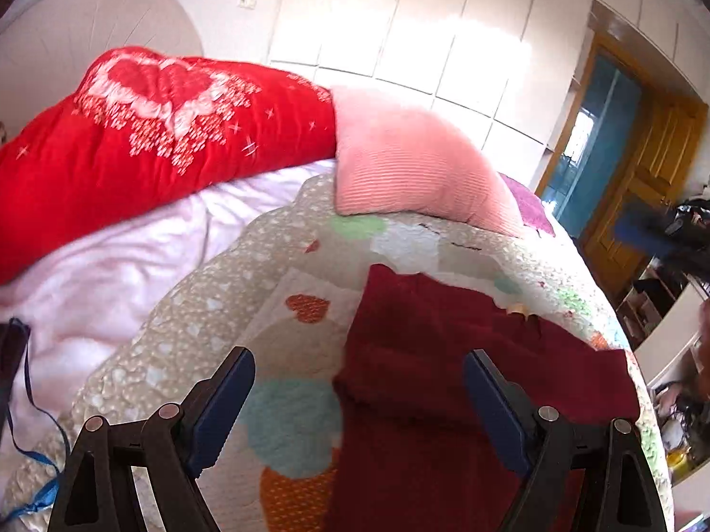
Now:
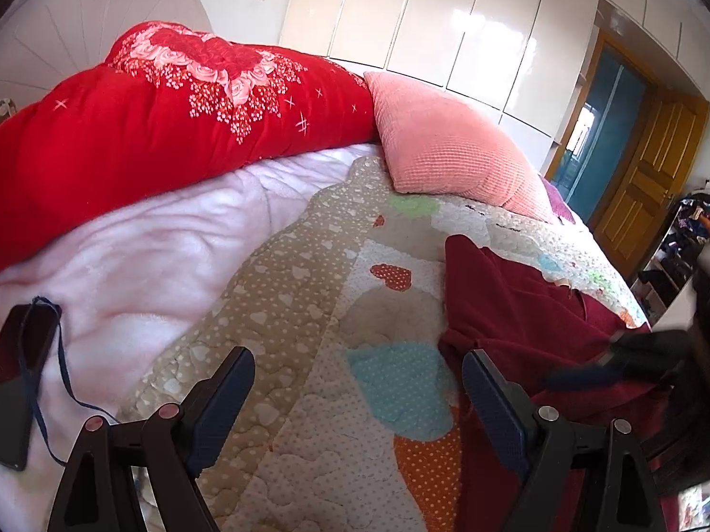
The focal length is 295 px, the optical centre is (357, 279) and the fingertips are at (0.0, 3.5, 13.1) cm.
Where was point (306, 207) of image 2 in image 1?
[239, 235]
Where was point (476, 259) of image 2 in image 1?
[396, 290]
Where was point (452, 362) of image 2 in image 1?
[344, 401]
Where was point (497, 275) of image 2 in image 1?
[420, 305]
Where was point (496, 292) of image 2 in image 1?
[416, 325]
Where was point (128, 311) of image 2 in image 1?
[75, 334]
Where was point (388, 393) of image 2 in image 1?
[269, 427]
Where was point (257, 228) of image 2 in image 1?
[189, 258]
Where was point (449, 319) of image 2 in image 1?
[350, 356]
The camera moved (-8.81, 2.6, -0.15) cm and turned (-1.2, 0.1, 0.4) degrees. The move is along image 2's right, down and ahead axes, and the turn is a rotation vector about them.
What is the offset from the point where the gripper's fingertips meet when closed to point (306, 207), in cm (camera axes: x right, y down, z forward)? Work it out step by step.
In image 1: (239, 235)
Lens distortion: too large to triangulate
Estimated depth ≈ 35.2 cm
Right of the camera ≈ -6.4 cm
Down from the camera ≈ -8.8 cm
Offset = (right, down, depth) - fingertips = (-6.4, -8.8, 35.2) - (0.0, 3.5, 13.1) = (-6.4, -12.3, 22.1) cm
Between the fingers? no
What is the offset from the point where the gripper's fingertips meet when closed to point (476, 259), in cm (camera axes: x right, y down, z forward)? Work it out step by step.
In image 1: (396, 290)
Lens distortion: too large to triangulate
Estimated depth ≈ 28.8 cm
Right of the camera ≈ 12.3 cm
Down from the camera ≈ -2.0 cm
Offset = (right, down, depth) - fingertips = (12.3, -2.0, 28.8) - (0.0, 3.5, 13.1) = (12.3, -5.5, 15.7) cm
Between the fingers? no
